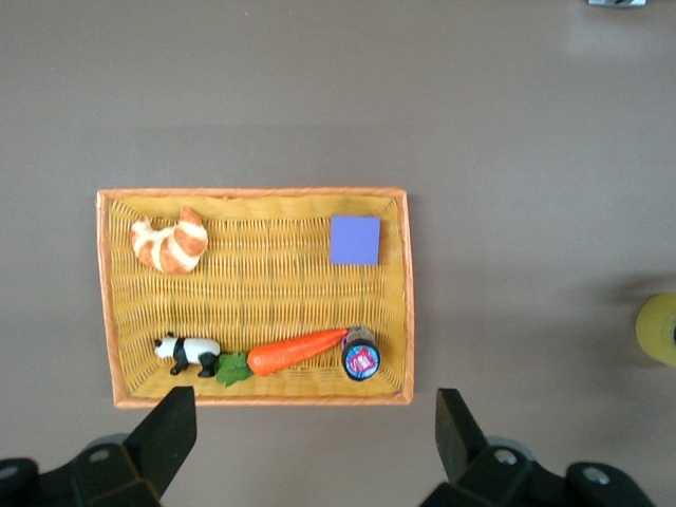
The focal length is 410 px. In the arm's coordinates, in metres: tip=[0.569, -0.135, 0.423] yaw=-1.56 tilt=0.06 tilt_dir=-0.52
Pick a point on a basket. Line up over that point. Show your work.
Basket: pixel (264, 284)
Going straight down, the gripper lands at: (326, 290)
Gap right in the picture ≈ -0.088 m
Gap up in the picture ≈ 0.010 m
Picture right, in the arm's axes = (cos(yaw), sin(yaw)) = (cos(-1.56), sin(-1.56)) = (0.011, -1.000)
Picture up, in the arm's axes = (-sin(yaw), cos(yaw)) = (1.000, 0.011)
Move = gap right × picture right + gap up × picture up = -0.088 × (0.011, -1.000) + 0.010 × (1.000, 0.011) = (0.009, 0.088) m
Target = tip + move = (0.569, -0.135) + (0.009, 0.088) = (0.578, -0.047) m
Distance to move = √(0.009² + 0.088²) = 0.088 m
Lined up already (within 0.02 m)? 0.088 ≥ 0.02, so no
